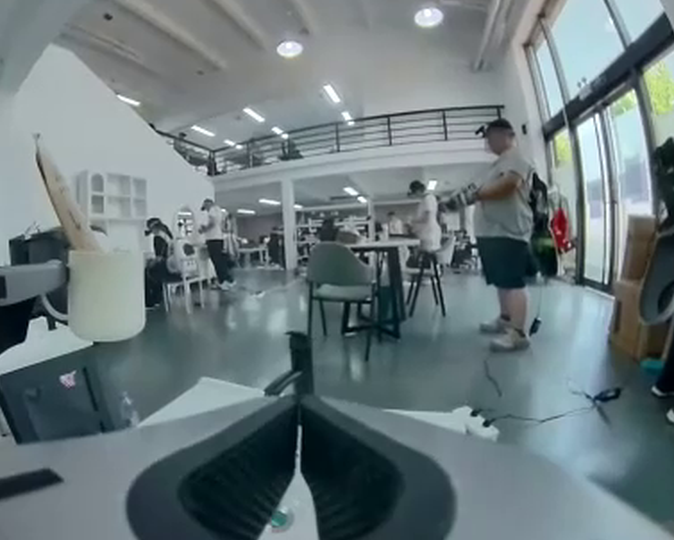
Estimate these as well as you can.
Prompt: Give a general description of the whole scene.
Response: A large, bright indoor space with a high white ceiling and an upper level with a dark railing is seen from above a dark gripper. Several people stand or work around the room, including a man in a light T-shirt, dark shorts and a cap near a table on the right. A white mug hangs at the left, and tall windows let in daylight on the right.

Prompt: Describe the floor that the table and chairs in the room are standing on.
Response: They are standing on a smooth, shiny grey-green floor.

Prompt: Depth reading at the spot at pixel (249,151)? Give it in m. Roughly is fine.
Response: The spot at pixel (249,151) sits about 6.6 meters away.

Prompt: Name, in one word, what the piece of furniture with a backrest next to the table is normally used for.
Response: Sitting

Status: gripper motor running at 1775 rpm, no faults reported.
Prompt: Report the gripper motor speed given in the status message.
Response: The gripper motor is running at 1775 rpm.

